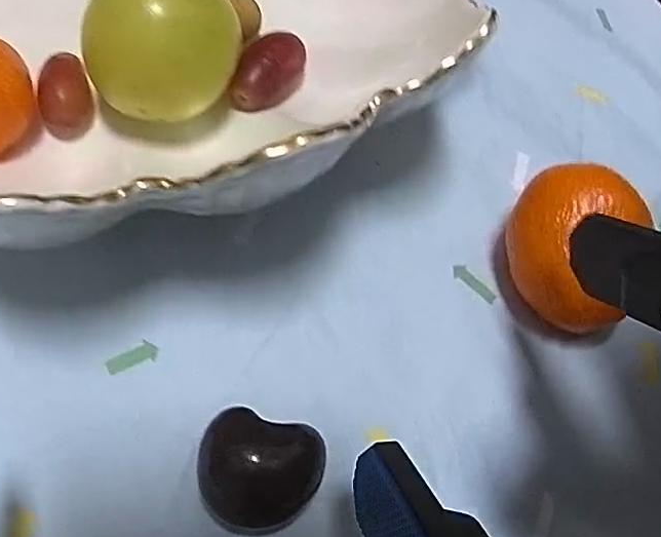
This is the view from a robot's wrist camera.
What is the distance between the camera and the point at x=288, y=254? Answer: 18.5 cm
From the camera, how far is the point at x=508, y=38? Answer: 24.7 cm
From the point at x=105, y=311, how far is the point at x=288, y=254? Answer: 5.6 cm
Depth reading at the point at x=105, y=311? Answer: 16.8 cm
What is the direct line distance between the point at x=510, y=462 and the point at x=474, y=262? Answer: 6.1 cm
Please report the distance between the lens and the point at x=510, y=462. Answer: 16.5 cm
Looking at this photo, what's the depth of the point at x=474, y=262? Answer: 19.4 cm
